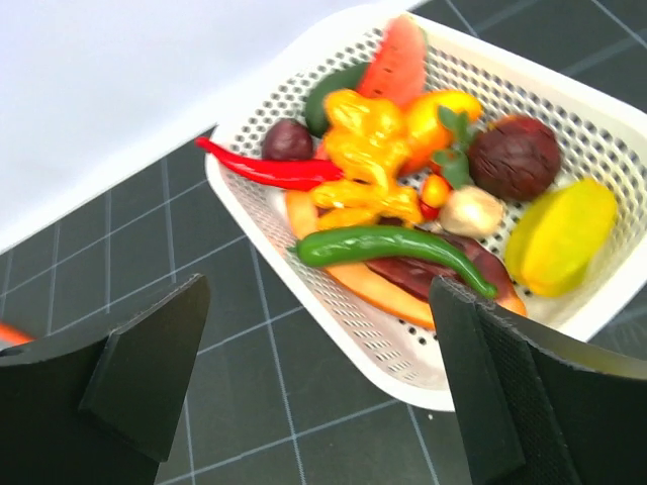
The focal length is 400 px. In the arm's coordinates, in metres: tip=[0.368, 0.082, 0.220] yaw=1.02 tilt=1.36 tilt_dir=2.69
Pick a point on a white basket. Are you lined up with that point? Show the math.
White basket: at (396, 354)
Where the gripper would land if lowered vertically: (427, 365)
Error right in the picture ≈ -0.019 m
Error up in the picture ≈ 0.007 m
Picture right, in the arm's axes = (cos(yaw), sin(yaw)) = (cos(1.02), sin(1.02)) = (0.523, 0.852)
Picture up, in the arm's axes = (-sin(yaw), cos(yaw)) = (-0.852, 0.523)
Move = error right * picture right + error up * picture up = -0.019 * (0.523, 0.852) + 0.007 * (-0.852, 0.523) = (-0.016, -0.013) m
Target = tip + move = (0.368, 0.082) + (-0.016, -0.013) = (0.352, 0.069) m
Distance to move = sqrt((-0.016)^2 + (-0.013)^2) = 0.021 m
Lined up (within 0.02 m)? 0.021 >= 0.02, so no
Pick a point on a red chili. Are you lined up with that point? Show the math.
Red chili: at (284, 174)
Where the gripper would land if lowered vertically: (427, 365)
Error right in the picture ≈ -0.102 m
Error up in the picture ≈ 0.171 m
Picture right, in the arm's axes = (cos(yaw), sin(yaw)) = (cos(1.02), sin(1.02)) = (0.523, 0.852)
Picture up, in the arm's axes = (-sin(yaw), cos(yaw)) = (-0.852, 0.523)
Move = error right * picture right + error up * picture up = -0.102 * (0.523, 0.852) + 0.171 * (-0.852, 0.523) = (-0.199, 0.003) m
Target = tip + move = (0.368, 0.082) + (-0.199, 0.003) = (0.169, 0.085) m
Distance to move = sqrt((-0.199)^2 + 0.003^2) = 0.199 m
Lined up (within 0.02 m)? 0.199 >= 0.02, so no
